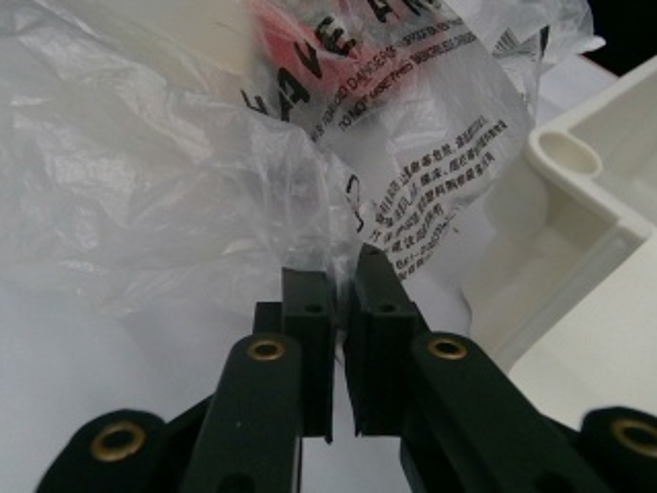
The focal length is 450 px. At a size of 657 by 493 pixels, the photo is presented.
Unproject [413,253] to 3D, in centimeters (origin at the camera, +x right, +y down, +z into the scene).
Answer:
(2.4, 0.2, 13.0)

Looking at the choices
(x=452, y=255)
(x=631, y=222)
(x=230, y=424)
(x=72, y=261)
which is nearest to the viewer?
(x=230, y=424)

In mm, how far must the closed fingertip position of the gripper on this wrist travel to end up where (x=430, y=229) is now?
34

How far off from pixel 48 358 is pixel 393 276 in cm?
10.8

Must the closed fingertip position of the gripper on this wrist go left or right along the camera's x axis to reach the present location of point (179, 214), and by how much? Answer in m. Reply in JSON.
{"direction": "left", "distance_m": 0.048}

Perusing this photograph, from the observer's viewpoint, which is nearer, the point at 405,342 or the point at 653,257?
the point at 405,342

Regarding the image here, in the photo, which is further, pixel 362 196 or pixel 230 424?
pixel 362 196

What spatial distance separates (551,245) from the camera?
0.406 feet

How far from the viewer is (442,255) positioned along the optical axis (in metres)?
0.20

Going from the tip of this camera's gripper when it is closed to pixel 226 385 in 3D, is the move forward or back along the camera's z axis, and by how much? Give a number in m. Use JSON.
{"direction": "back", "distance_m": 0.050}

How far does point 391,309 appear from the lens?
8.0 cm

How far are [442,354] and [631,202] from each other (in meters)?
0.24

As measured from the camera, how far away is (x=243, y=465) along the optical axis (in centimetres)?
5.0

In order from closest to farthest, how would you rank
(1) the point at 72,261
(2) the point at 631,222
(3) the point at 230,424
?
(3) the point at 230,424, (2) the point at 631,222, (1) the point at 72,261

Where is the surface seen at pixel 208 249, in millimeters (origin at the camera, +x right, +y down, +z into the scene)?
(-38, 1, 137)

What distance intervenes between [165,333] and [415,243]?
0.275 ft

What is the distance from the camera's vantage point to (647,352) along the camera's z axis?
19.4 cm

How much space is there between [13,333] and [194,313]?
2.16 inches

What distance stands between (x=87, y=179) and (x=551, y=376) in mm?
182

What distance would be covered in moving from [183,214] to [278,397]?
94mm

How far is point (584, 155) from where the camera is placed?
0.392 ft

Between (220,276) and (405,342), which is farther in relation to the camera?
(220,276)

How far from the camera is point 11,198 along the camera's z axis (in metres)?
0.14

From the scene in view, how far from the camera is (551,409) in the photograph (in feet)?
0.54

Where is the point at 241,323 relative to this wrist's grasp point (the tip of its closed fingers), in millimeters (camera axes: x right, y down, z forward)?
(-29, 19, 33)

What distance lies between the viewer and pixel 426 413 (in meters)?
0.07

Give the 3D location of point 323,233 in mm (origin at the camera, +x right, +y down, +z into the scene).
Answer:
(-1, -3, 99)
